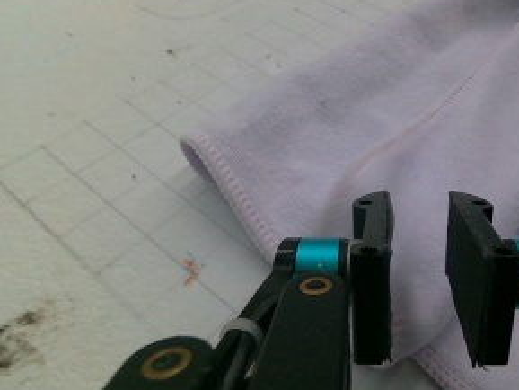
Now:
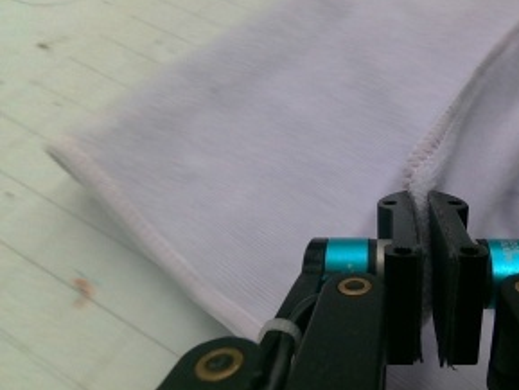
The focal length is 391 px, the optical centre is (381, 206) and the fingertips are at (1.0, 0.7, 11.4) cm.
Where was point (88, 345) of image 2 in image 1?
[192, 320]
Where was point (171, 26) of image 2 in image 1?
[280, 44]
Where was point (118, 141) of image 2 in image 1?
[244, 143]
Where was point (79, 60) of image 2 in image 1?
[200, 66]
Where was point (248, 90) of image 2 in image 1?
[350, 106]
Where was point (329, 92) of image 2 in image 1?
[422, 116]
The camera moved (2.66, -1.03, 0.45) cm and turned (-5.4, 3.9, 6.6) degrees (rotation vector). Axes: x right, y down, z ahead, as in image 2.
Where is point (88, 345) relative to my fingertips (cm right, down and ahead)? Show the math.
Same point in image 1: (192, 320)
Lens distortion: small
With the camera's turn undone = (192, 320) rotated by (5.4, -3.9, -6.6) degrees = (176, 307)
Shift in x = 176 - 88 = 88 px
Pixels from centre = 176 - 381 = -205 px
Depth = (focal length * move right - pixels from centre * move ahead) / shift = (391 * 2.66 - (-205) * 0.45) / 88 = (1040.06 - (-92.25)) / 88 = 1132.31 / 88 = 12.9 cm
Right of the camera = (x - centre x) * depth / focal length = (88 - 381) * 12.9 / 391 = -9.7 cm
Down from the camera = (y - centre y) * depth / focal length = (345 - 206) * 12.9 / 391 = 4.6 cm
Offset = (right, down, depth) - fingertips = (-9.7, 4.6, 12.9) - (1.0, 0.7, 11.4) = (-10.7, 3.9, 1.5) cm
Between the fingers? no
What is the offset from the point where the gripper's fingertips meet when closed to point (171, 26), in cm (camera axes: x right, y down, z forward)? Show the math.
Same point in image 1: (280, 44)
Lens distortion: small
With the camera's turn undone = (280, 44) rotated by (5.4, -3.9, -6.6) degrees = (224, 10)
Shift in x = 224 - 171 = 53 px
Pixels from centre = 224 - 381 = -157 px
Depth = (focal length * move right - pixels from centre * move ahead) / shift = (391 * 2.66 - (-157) * 0.45) / 53 = (1040.06 - (-70.65)) / 53 = 1110.71 / 53 = 21.0 cm
Right of the camera ≈ -11.4 cm
Down from the camera ≈ -9.8 cm
Offset = (right, down, depth) - fingertips = (-11.4, -9.8, 21.0) - (1.0, 0.7, 11.4) = (-12.4, -10.5, 9.6) cm
Between the fingers? no
